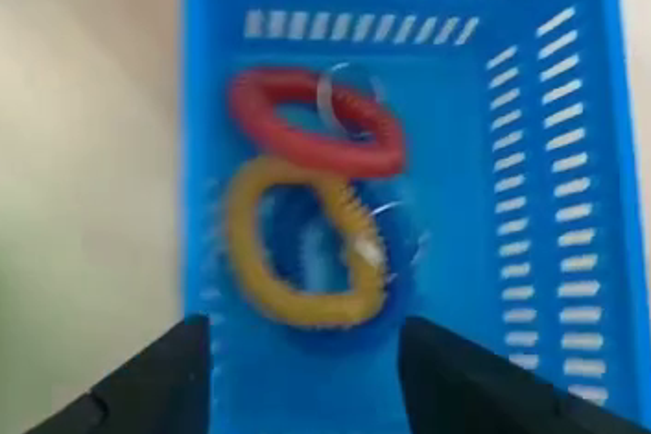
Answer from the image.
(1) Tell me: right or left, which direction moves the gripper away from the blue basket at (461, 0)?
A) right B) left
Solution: B
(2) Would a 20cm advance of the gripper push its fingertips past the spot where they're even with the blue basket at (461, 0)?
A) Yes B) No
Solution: A
